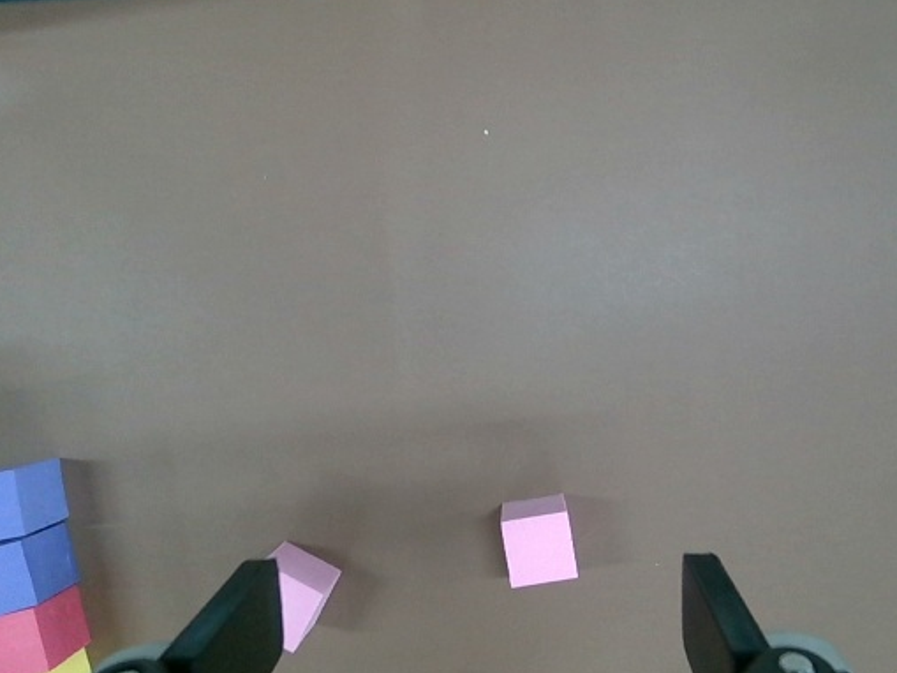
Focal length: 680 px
Up or down: where is the red block at x=20, y=643 in the image relative to the purple block at x=533, y=524? down
Compared to the purple block at x=533, y=524, is the red block at x=20, y=643 more to the left or to the right in this photo? left
With an aperture of 4.8 cm, is the gripper too narrow for the purple block at x=533, y=524? yep
